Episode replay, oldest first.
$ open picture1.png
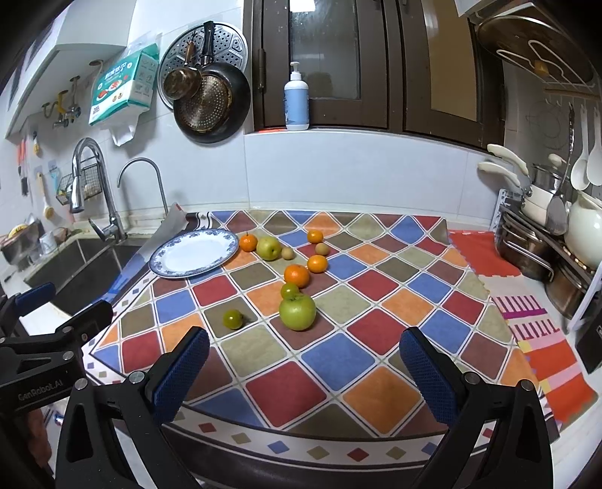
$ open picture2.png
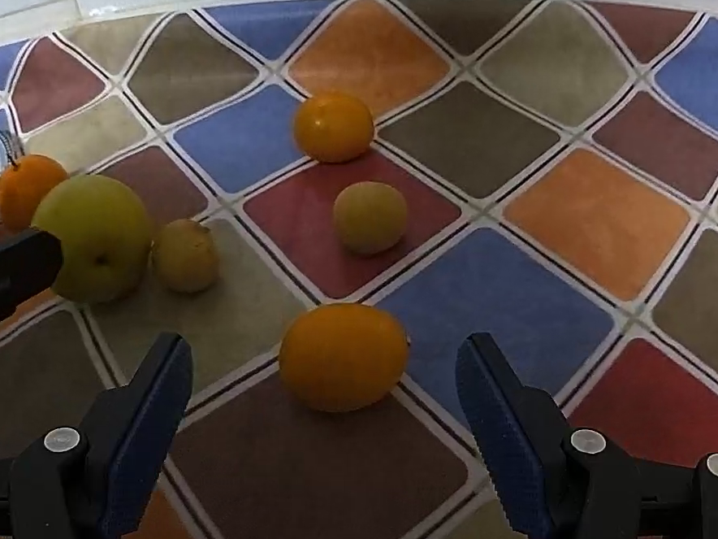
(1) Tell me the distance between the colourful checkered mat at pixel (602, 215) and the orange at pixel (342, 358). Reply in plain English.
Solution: The direct distance between the colourful checkered mat at pixel (602, 215) and the orange at pixel (342, 358) works out to 13.3 cm.
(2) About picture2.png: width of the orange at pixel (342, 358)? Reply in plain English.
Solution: The estimated width of the orange at pixel (342, 358) is 3.8 cm.
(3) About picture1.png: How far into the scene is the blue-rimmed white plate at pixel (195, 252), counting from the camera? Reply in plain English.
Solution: The distance between the camera and the blue-rimmed white plate at pixel (195, 252) comes out to 50.0 cm.
